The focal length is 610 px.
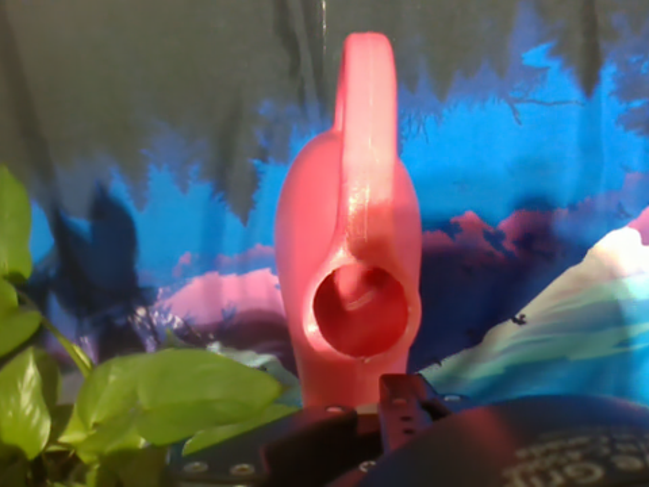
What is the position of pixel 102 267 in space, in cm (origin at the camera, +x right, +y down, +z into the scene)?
(-18.4, 2.0, 50.0)

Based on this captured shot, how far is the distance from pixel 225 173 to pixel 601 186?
0.962 ft

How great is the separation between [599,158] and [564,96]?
0.182 feet

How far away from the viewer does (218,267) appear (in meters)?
0.499

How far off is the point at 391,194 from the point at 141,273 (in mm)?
300

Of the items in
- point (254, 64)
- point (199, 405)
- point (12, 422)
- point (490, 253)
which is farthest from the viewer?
point (490, 253)

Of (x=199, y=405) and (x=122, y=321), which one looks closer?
(x=199, y=405)

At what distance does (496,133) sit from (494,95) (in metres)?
0.029

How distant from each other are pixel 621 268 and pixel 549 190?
0.087 metres

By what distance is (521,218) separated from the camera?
490 mm

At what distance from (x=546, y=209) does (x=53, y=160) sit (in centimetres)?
39.3

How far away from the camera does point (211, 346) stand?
1.681 feet

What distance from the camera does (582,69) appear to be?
467 millimetres

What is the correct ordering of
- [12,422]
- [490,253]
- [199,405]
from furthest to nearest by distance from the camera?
1. [490,253]
2. [12,422]
3. [199,405]

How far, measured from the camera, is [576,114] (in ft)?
1.554

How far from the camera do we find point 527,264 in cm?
49.7

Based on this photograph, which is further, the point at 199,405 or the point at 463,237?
the point at 463,237

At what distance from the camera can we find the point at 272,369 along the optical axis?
516 millimetres

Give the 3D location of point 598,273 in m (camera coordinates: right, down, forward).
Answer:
(0.218, 0.024, 0.498)

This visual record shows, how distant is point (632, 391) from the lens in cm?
51.9

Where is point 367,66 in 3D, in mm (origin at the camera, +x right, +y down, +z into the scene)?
(21, -86, 298)

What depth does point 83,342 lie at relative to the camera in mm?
514

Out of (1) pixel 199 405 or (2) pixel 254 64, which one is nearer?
(1) pixel 199 405
